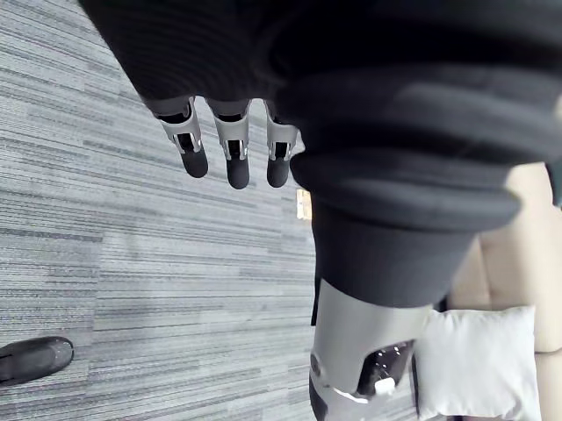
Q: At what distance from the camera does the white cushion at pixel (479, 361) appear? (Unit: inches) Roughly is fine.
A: The white cushion at pixel (479, 361) sits about 38 inches away.
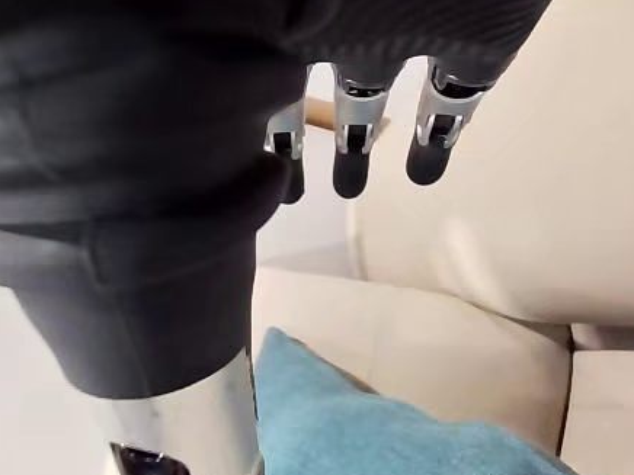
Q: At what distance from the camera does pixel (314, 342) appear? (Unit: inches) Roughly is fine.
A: Pixel (314, 342) sits about 18 inches away.
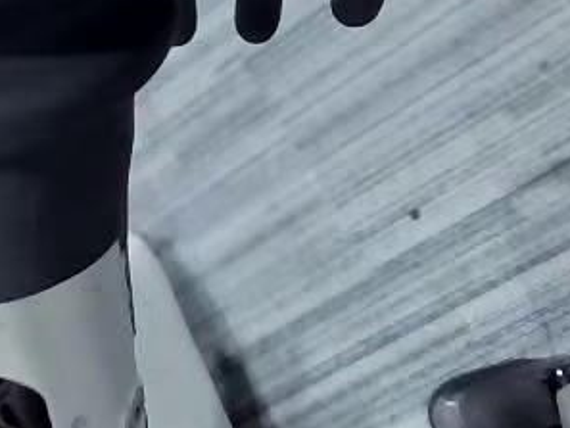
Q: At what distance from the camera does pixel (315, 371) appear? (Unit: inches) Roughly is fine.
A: Pixel (315, 371) sits about 24 inches away.
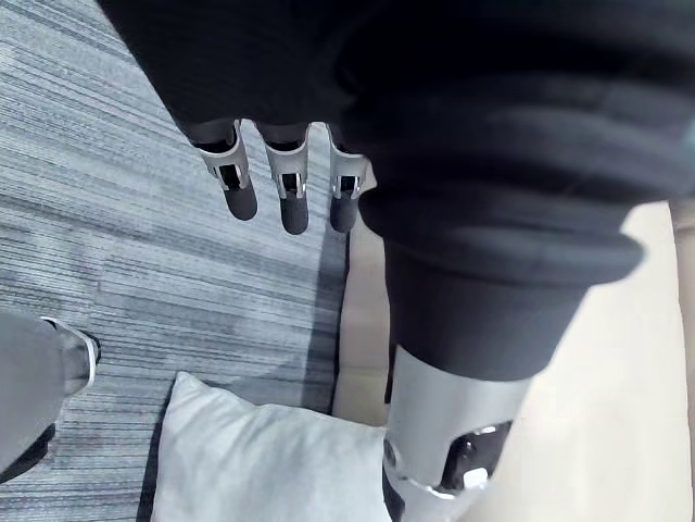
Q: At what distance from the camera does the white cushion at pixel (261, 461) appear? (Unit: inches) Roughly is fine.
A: The white cushion at pixel (261, 461) sits about 14 inches away.
